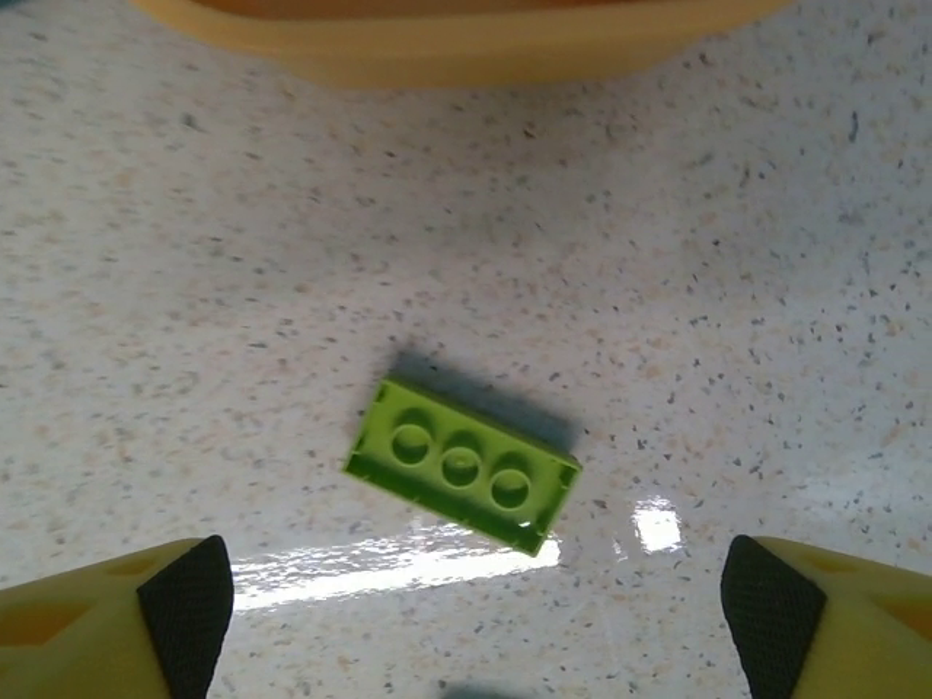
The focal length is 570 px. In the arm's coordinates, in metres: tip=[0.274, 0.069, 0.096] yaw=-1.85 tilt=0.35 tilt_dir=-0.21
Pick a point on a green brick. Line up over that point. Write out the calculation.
Green brick: at (497, 481)
Where the gripper would land: (481, 445)
Offset right in the picture ~ 0.004 m
Offset up in the picture ~ -0.011 m
Picture right, in the arm's axes = (cos(yaw), sin(yaw)) = (cos(-1.85), sin(-1.85)) = (-0.276, -0.961)
Picture up, in the arm's axes = (-sin(yaw), cos(yaw)) = (0.961, -0.276)
Move = offset right * picture right + offset up * picture up = 0.004 * (-0.276, -0.961) + (-0.011) * (0.961, -0.276) = (-0.012, -0.001) m
Target = tip + move = (0.274, 0.069) + (-0.012, -0.001) = (0.262, 0.068) m
Length of the move = sqrt((-0.012)**2 + (-0.001)**2) = 0.012 m
Lined up before moving (within 0.02 m)? 0.012 < 0.02, so yes
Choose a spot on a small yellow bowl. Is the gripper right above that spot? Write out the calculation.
Small yellow bowl: at (331, 42)
Where the gripper would land: (481, 445)
Offset right in the picture ~ -0.024 m
Offset up in the picture ~ 0.089 m
Picture right, in the arm's axes = (cos(yaw), sin(yaw)) = (cos(-1.85), sin(-1.85)) = (-0.276, -0.961)
Picture up, in the arm's axes = (-sin(yaw), cos(yaw)) = (0.961, -0.276)
Move = offset right * picture right + offset up * picture up = -0.024 * (-0.276, -0.961) + 0.089 * (0.961, -0.276) = (0.092, -0.002) m
Target = tip + move = (0.274, 0.069) + (0.092, -0.002) = (0.366, 0.067) m
Length of the move = sqrt(0.092**2 + (-0.002)**2) = 0.092 m
Lined up (within 0.02 m)? 0.092 >= 0.02, so no
